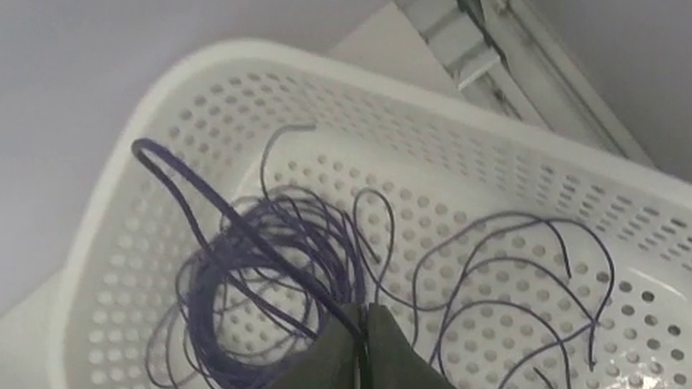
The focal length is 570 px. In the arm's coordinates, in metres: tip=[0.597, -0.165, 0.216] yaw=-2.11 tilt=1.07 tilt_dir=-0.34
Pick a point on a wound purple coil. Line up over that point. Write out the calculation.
Wound purple coil: at (238, 302)
Spot straight below the gripper: (480, 330)
Gap right in the picture ≈ -0.157 m
Gap up in the picture ≈ 0.018 m
Picture right, in the arm's axes = (cos(yaw), sin(yaw)) = (cos(-2.11), sin(-2.11)) = (-0.513, -0.858)
Picture up, in the arm's axes = (-sin(yaw), cos(yaw)) = (0.858, -0.513)
Move = gap right × picture right + gap up × picture up = -0.157 × (-0.513, -0.858) + 0.018 × (0.858, -0.513) = (0.096, 0.125) m
New position = tip + move = (0.597, -0.165) + (0.096, 0.125) = (0.693, -0.040) m
Distance to move = √(0.096² + 0.125²) = 0.158 m
Lined up before the move (within 0.02 m)? 0.158 ≥ 0.02, so no
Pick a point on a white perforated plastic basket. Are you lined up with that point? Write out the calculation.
White perforated plastic basket: at (290, 62)
Spot straight below the gripper: (480, 330)
Gap right in the picture ≈ -0.082 m
Gap up in the picture ≈ 0.139 m
Picture right, in the arm's axes = (cos(yaw), sin(yaw)) = (cos(-2.11), sin(-2.11)) = (-0.513, -0.858)
Picture up, in the arm's axes = (-sin(yaw), cos(yaw)) = (0.858, -0.513)
Move = gap right × picture right + gap up × picture up = -0.082 × (-0.513, -0.858) + 0.139 × (0.858, -0.513) = (0.161, -0.001) m
New position = tip + move = (0.597, -0.165) + (0.161, -0.001) = (0.758, -0.166) m
Distance to move = √(0.161² + (-0.001)²) = 0.161 m
Lined up (within 0.02 m)? 0.161 ≥ 0.02, so no
